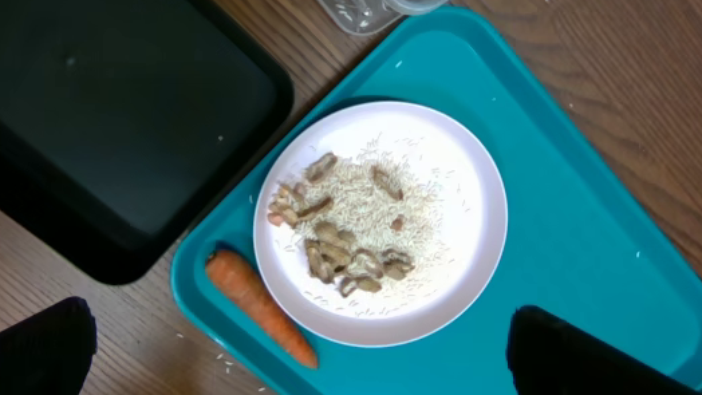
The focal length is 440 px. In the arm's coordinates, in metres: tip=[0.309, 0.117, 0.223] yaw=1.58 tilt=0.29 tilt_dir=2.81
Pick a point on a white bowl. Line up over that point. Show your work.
White bowl: pixel (415, 133)
Going straight down, the gripper lands at: (270, 161)
Gap right in the picture ~ 0.105 m
Gap up in the picture ~ 0.020 m
Picture right, in the arm's axes = (cos(yaw), sin(yaw)) = (cos(1.58), sin(1.58)) = (-0.009, 1.000)
Picture up, in the arm's axes = (-sin(yaw), cos(yaw)) = (-1.000, -0.009)
Move = gap right * picture right + gap up * picture up = 0.105 * (-0.009, 1.000) + 0.020 * (-1.000, -0.009) = (-0.021, 0.105) m
New position = tip + move = (0.309, 0.117) + (-0.021, 0.105) = (0.288, 0.222) m
Distance to move = sqrt((-0.021)**2 + 0.105**2) = 0.107 m
Lined up before moving (within 0.02 m)? 0.107 >= 0.02, so no
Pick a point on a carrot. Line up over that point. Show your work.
Carrot: pixel (231, 273)
Going straight down, the gripper lands at: (270, 161)
Gap right in the picture ~ -0.028 m
Gap up in the picture ~ -0.077 m
Picture right, in the arm's axes = (cos(yaw), sin(yaw)) = (cos(1.58), sin(1.58)) = (-0.009, 1.000)
Picture up, in the arm's axes = (-sin(yaw), cos(yaw)) = (-1.000, -0.009)
Move = gap right * picture right + gap up * picture up = -0.028 * (-0.009, 1.000) + (-0.077) * (-1.000, -0.009) = (0.077, -0.027) m
New position = tip + move = (0.309, 0.117) + (0.077, -0.027) = (0.386, 0.090) m
Distance to move = sqrt(0.077**2 + (-0.027)**2) = 0.082 m
Lined up before moving (within 0.02 m)? 0.082 >= 0.02, so no
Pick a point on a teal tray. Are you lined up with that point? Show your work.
Teal tray: pixel (594, 267)
Going straight down, the gripper lands at: (270, 161)
Gap right in the picture ~ 0.267 m
Gap up in the picture ~ -0.091 m
Picture right, in the arm's axes = (cos(yaw), sin(yaw)) = (cos(1.58), sin(1.58)) = (-0.009, 1.000)
Picture up, in the arm's axes = (-sin(yaw), cos(yaw)) = (-1.000, -0.009)
Move = gap right * picture right + gap up * picture up = 0.267 * (-0.009, 1.000) + (-0.091) * (-1.000, -0.009) = (0.089, 0.268) m
New position = tip + move = (0.309, 0.117) + (0.089, 0.268) = (0.398, 0.385) m
Distance to move = sqrt(0.089**2 + 0.268**2) = 0.282 m
Lined up (within 0.02 m)? 0.282 >= 0.02, so no
